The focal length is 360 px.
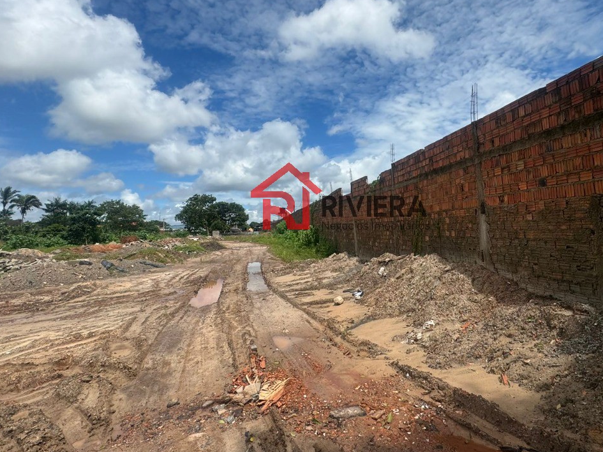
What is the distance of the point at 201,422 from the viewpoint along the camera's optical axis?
139 inches

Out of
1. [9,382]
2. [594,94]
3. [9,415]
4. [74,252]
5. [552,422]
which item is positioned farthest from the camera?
[74,252]

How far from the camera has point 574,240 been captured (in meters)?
3.71

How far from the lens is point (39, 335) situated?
7.19 metres

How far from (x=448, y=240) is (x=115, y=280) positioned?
1232cm

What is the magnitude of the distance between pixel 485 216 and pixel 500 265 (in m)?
0.79

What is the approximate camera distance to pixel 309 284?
10.6 m

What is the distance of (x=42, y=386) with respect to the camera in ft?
15.7

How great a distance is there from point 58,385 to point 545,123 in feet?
21.3

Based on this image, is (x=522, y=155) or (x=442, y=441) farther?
(x=522, y=155)

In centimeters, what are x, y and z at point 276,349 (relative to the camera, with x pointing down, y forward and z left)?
(174, 536, 32)

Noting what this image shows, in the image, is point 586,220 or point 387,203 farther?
point 387,203

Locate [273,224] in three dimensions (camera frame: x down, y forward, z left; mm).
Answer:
(-327, 41968, 2970)

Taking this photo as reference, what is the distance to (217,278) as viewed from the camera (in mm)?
13891

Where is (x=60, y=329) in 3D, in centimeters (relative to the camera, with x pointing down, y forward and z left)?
(192, 752, 446)

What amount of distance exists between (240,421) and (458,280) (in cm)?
393

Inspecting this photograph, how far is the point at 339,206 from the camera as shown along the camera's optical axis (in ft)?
50.5

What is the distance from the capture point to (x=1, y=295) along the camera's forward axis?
12229mm

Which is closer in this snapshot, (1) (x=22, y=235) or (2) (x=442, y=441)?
(2) (x=442, y=441)

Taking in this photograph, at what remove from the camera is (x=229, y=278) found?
1362 centimetres

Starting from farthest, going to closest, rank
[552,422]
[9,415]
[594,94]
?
[9,415] → [594,94] → [552,422]

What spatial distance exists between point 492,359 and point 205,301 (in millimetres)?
7334

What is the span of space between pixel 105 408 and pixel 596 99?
5850 mm
